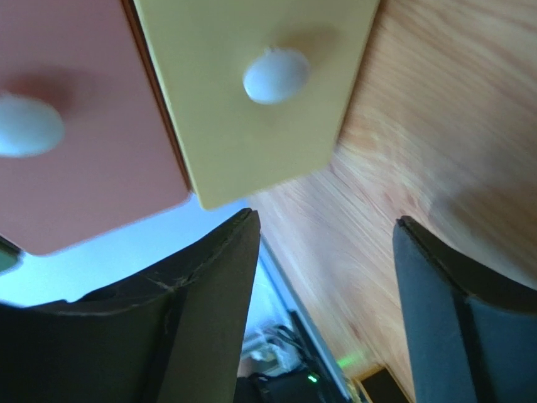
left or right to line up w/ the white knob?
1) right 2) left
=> 2
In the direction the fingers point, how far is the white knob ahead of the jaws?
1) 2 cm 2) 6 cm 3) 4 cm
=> 1
